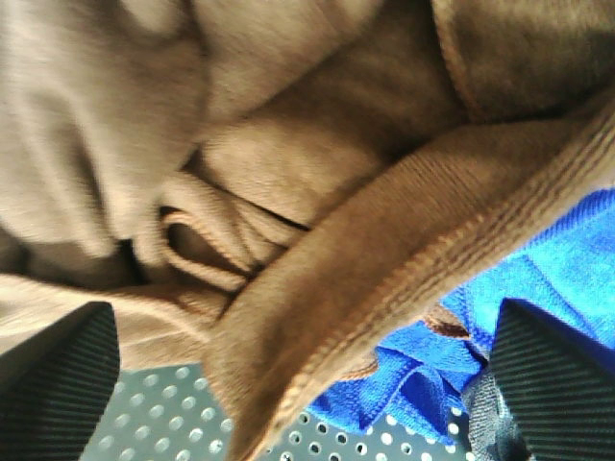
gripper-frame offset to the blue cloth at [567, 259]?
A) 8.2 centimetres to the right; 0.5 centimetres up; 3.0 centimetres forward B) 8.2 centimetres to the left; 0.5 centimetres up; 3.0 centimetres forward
A) 8.2 centimetres to the right; 0.5 centimetres up; 3.0 centimetres forward
